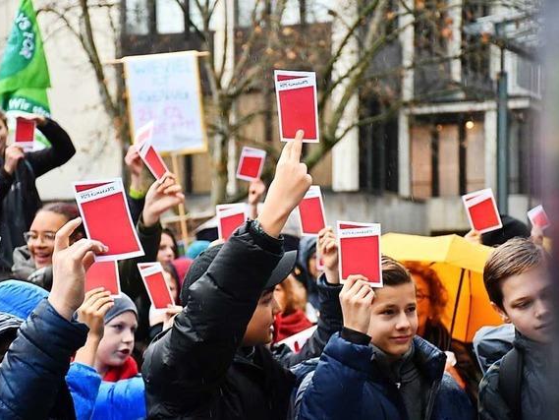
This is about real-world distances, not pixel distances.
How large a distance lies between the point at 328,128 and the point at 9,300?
11.9m

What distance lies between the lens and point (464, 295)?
4395mm

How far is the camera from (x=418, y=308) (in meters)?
4.35

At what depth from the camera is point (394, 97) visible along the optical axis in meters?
20.0

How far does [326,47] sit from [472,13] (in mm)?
2590

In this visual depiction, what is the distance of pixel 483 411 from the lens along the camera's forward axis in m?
2.99

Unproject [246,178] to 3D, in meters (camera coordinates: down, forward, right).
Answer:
(-0.21, 6.97, -0.22)

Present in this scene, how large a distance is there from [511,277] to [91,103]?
23.3 m

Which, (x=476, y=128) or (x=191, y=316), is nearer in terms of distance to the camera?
(x=191, y=316)

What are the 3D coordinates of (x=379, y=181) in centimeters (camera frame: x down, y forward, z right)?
(-76, 2805, 266)

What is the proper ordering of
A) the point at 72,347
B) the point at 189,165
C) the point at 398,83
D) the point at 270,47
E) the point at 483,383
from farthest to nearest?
the point at 189,165 → the point at 398,83 → the point at 270,47 → the point at 483,383 → the point at 72,347

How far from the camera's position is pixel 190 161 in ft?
89.0

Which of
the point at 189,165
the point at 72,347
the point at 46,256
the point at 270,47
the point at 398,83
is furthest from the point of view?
the point at 189,165

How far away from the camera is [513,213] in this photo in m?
24.6

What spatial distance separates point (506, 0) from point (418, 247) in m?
9.24

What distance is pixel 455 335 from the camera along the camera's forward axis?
4.28 m

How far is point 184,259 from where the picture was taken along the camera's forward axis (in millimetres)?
6234

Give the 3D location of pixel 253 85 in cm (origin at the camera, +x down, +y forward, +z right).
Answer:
(-202, 1711, -41)

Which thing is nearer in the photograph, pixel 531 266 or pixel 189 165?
pixel 531 266

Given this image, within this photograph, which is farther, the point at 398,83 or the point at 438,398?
the point at 398,83

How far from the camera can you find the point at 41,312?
2.29 meters

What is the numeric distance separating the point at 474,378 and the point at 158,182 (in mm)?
1416

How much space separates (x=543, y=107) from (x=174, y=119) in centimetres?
666
